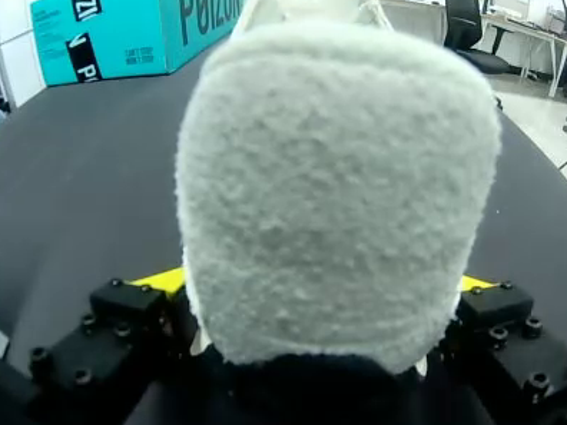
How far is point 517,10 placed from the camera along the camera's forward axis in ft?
6.739

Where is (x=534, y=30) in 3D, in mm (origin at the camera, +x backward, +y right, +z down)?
(-1833, 2573, -1745)

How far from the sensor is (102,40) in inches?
12.48

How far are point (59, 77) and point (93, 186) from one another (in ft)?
1.157

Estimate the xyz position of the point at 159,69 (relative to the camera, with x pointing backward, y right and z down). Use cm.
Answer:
(-34.6, -17.1, -18.4)

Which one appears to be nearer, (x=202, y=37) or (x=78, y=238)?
(x=78, y=238)

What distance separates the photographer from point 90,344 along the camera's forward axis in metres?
0.057

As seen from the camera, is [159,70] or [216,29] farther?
[216,29]

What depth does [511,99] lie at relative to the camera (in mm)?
2066

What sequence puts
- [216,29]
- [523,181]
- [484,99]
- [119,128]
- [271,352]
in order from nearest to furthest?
[484,99] < [271,352] < [523,181] < [119,128] < [216,29]

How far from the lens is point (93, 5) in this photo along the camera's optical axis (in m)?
0.277

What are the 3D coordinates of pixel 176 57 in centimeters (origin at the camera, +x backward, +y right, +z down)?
(-35.9, -15.3, -20.7)

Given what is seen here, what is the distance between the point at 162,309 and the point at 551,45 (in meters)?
4.035

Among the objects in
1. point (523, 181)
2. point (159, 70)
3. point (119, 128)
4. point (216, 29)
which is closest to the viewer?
point (523, 181)

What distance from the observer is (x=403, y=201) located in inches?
1.70

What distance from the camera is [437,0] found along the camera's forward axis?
221.2 centimetres

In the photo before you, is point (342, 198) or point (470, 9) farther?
point (470, 9)

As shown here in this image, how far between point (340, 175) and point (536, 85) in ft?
13.696

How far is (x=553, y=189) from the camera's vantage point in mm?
174

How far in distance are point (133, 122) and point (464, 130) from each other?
0.948 feet

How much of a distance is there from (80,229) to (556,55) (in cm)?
420.4

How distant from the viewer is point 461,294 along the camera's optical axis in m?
0.071

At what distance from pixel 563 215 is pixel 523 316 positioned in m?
0.173
